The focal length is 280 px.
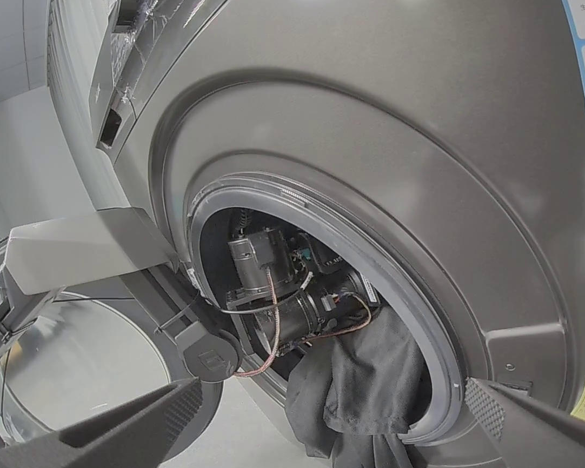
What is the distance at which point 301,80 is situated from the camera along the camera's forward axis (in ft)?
0.391

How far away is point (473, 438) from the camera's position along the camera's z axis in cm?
16.3

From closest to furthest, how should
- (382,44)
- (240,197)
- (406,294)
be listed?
(382,44)
(406,294)
(240,197)

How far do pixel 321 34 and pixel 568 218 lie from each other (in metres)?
0.117

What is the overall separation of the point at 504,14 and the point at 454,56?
2.1 cm

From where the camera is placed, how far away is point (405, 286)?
0.141 m

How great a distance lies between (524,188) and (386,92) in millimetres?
62

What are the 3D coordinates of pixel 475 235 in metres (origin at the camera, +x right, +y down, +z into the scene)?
(0.076, 0.000, 0.103)

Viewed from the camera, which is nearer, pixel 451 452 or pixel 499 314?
pixel 499 314

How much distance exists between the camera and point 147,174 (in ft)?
0.994

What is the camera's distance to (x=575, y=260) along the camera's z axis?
72 mm

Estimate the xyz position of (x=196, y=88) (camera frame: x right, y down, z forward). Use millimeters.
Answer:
(-64, -95, 169)

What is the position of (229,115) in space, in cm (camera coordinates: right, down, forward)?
(-4.0, -7.4, 16.9)

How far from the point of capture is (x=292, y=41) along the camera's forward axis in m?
0.109

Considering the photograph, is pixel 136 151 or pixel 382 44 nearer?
pixel 382 44

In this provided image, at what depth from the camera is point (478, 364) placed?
5.25 inches

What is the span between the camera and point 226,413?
0.784 metres

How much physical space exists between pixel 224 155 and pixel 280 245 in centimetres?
9.8

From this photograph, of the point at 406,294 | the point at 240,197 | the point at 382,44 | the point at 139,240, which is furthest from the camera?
the point at 139,240

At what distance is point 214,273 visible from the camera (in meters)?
0.346

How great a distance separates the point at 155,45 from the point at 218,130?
0.081 metres

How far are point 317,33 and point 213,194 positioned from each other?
155 millimetres

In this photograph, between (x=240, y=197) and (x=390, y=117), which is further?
(x=240, y=197)
